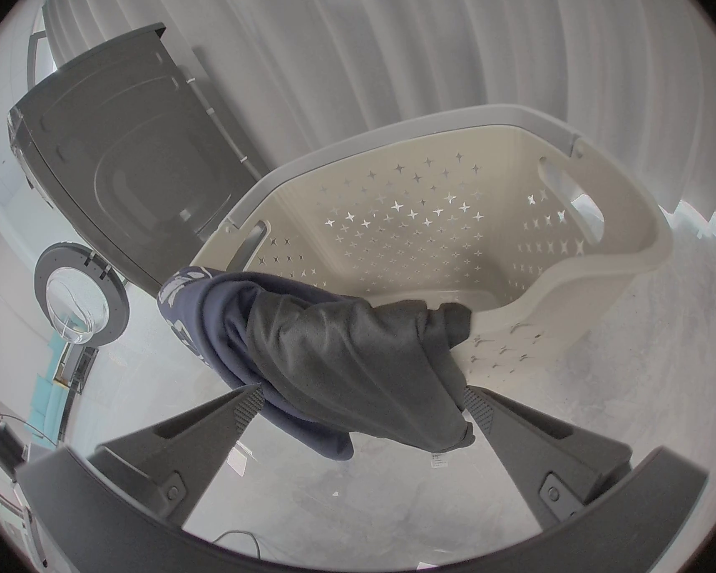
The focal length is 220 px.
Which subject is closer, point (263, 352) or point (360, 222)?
point (263, 352)

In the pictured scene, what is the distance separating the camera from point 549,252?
0.573 ft

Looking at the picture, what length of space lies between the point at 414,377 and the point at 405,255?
12.51 inches

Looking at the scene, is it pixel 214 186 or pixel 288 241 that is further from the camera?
pixel 214 186

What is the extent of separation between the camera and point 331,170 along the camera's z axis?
0.941ft

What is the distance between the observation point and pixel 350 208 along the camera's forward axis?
337 millimetres

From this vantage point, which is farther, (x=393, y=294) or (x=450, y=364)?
(x=393, y=294)

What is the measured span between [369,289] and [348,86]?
53.8 centimetres

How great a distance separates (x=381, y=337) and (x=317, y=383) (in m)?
0.061

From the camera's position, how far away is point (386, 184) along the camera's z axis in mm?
291

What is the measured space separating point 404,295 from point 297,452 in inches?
16.21

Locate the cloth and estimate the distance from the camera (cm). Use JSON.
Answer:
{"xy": [349, 367], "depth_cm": 11.8}

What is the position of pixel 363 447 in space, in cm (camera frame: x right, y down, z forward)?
(1.0, 29.3, 34.0)

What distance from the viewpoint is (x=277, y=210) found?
318mm

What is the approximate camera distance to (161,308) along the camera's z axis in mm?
164

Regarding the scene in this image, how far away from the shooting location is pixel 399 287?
1.592 ft

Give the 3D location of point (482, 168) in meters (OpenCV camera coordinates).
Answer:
(0.162, -0.153, 0.233)

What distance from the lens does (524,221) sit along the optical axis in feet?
0.733
